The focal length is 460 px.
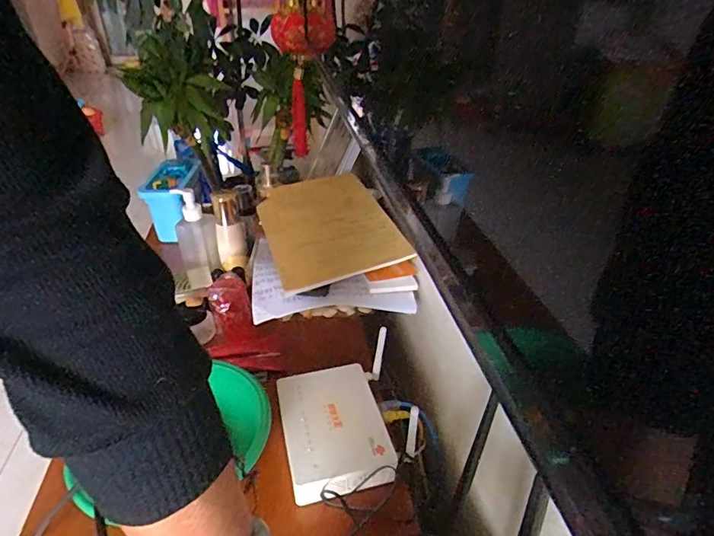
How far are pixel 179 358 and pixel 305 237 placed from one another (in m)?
0.435

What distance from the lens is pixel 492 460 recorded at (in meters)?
0.441

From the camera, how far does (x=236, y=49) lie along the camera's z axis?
1.280 meters

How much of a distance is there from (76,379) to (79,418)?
0.64 inches

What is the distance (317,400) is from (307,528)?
13.4cm

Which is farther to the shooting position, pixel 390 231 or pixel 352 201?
pixel 352 201

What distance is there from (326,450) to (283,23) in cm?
69.6

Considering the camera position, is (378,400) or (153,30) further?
(153,30)

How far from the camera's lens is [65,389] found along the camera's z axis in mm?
189

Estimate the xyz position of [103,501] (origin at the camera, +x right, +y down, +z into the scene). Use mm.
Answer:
(-112, 103, 202)

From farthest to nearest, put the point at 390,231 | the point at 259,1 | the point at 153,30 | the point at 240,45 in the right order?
1. the point at 259,1
2. the point at 240,45
3. the point at 153,30
4. the point at 390,231

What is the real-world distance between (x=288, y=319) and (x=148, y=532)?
0.503 metres

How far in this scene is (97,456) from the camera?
19.7 centimetres

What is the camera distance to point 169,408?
20.4 cm

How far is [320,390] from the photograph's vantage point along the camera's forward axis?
553 mm

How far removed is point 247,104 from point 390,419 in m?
1.192

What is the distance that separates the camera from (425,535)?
0.434 meters

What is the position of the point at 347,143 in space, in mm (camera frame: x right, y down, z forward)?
(-18, -230, 847)

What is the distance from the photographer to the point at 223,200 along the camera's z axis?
0.722m

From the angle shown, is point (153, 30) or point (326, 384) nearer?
point (326, 384)

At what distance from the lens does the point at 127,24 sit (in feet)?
3.637

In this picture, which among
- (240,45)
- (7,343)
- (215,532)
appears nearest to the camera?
(7,343)

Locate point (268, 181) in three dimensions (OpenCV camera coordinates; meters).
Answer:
(-0.154, -0.151, 0.797)
